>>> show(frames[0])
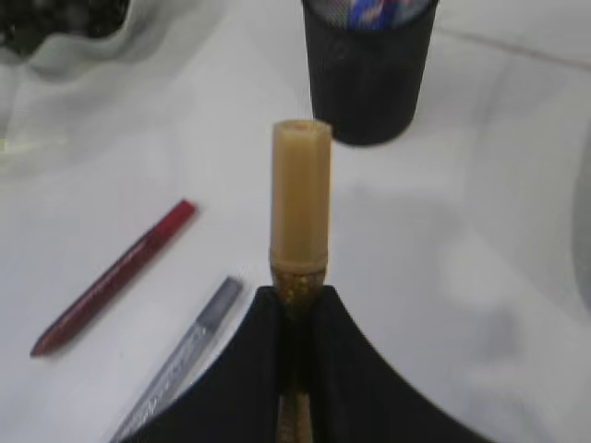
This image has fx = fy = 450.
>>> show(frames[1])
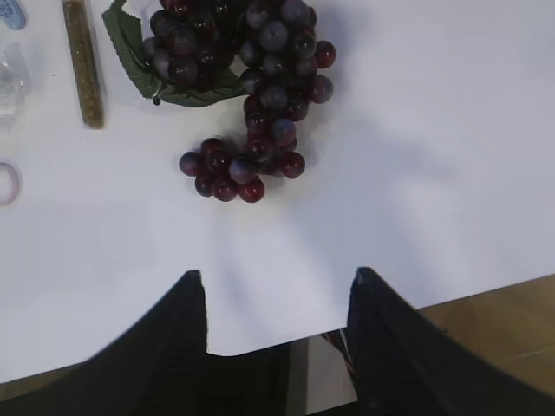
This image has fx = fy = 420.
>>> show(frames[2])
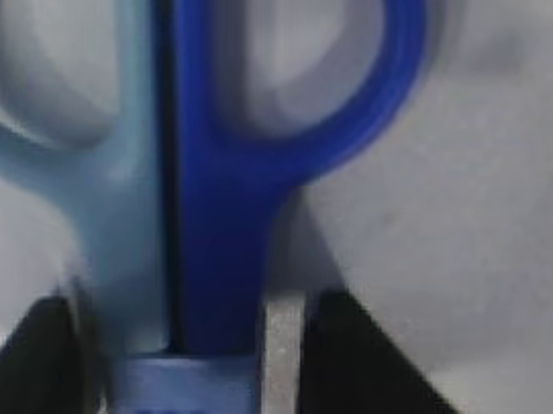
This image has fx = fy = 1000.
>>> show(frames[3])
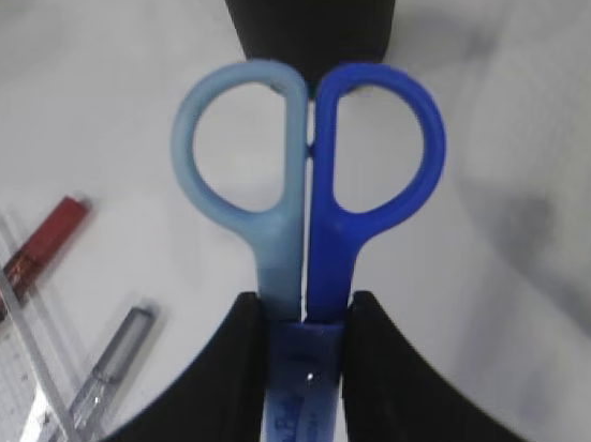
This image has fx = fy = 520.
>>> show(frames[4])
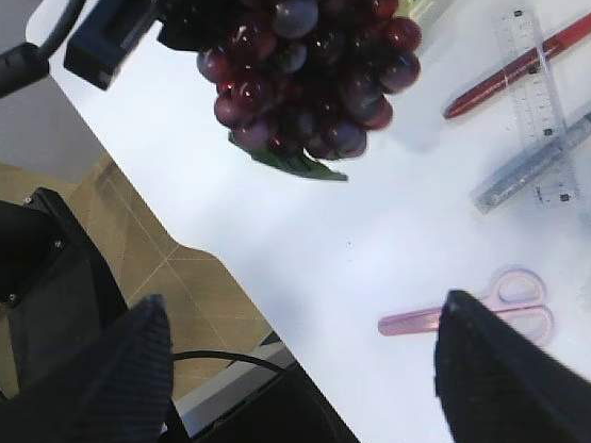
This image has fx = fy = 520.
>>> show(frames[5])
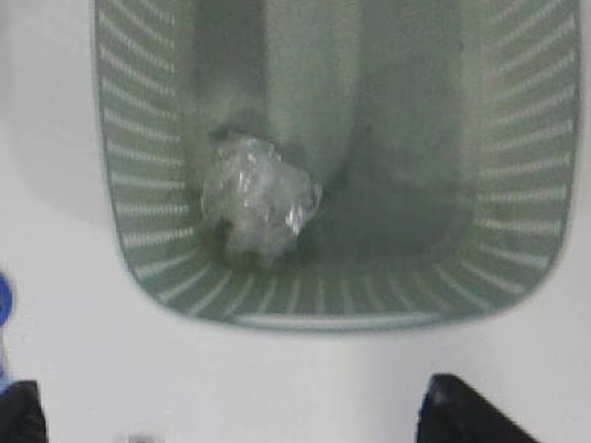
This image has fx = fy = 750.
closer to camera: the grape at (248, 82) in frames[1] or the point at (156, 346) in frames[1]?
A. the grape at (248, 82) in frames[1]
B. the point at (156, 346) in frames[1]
B
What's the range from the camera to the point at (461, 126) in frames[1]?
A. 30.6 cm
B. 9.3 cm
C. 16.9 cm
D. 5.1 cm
A
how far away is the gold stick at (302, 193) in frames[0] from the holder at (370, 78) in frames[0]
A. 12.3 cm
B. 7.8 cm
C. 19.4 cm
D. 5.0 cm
C
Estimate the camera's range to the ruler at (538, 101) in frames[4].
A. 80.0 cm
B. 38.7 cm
B
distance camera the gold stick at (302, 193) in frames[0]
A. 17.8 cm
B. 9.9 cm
B
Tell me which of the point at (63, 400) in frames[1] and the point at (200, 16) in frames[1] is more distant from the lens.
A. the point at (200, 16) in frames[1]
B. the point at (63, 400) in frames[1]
A
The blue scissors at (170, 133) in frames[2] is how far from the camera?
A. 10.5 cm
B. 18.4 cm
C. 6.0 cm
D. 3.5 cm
A
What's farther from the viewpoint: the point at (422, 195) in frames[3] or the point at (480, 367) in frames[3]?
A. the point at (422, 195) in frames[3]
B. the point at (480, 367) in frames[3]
B
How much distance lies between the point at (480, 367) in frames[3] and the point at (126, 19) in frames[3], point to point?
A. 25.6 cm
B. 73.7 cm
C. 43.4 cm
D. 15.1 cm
A
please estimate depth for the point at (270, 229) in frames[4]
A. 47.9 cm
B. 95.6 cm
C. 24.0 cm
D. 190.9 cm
A
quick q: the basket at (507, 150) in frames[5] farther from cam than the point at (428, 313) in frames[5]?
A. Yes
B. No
A
